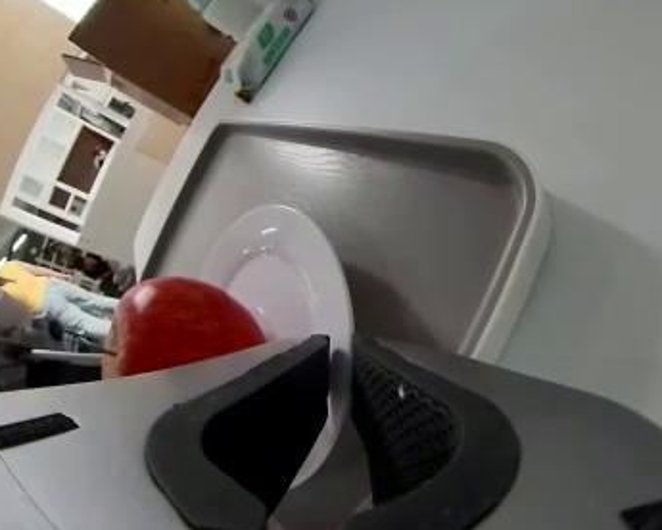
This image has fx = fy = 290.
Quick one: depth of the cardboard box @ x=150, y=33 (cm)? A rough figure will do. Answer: 55 centimetres
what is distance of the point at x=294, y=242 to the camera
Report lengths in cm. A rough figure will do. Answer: 14 centimetres
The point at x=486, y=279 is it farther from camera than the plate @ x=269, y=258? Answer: No
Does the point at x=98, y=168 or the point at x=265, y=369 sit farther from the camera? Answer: The point at x=98, y=168
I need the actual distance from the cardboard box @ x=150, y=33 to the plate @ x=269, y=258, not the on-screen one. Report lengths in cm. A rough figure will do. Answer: 85 centimetres
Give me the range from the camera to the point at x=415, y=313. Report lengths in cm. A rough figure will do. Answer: 13 centimetres
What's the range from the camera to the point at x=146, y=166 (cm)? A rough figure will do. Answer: 134 centimetres
